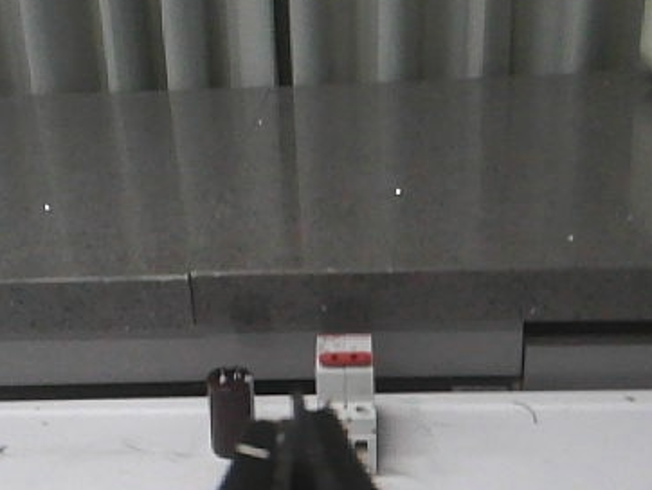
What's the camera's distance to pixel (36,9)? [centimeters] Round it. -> 115 centimeters
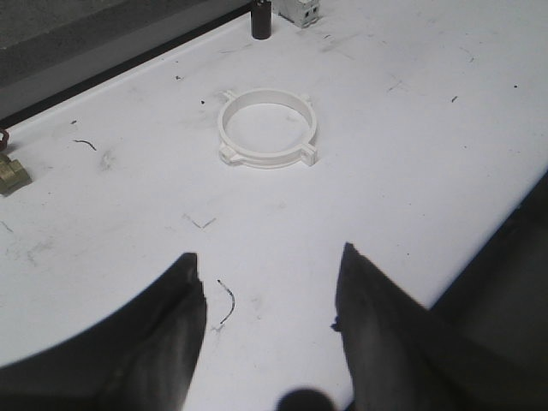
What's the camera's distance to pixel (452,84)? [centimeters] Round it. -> 58 centimeters
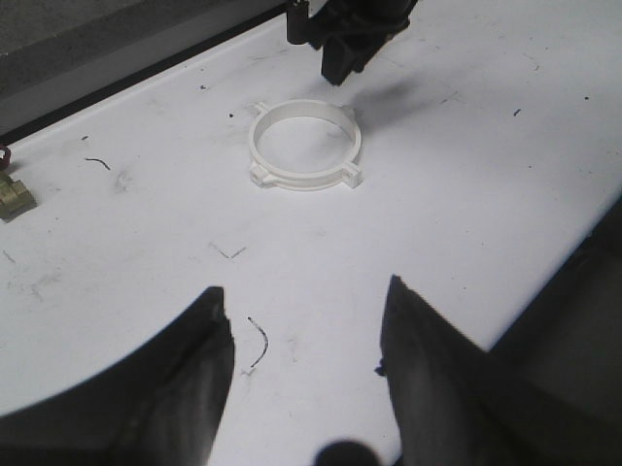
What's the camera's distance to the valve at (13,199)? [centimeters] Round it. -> 44 centimeters
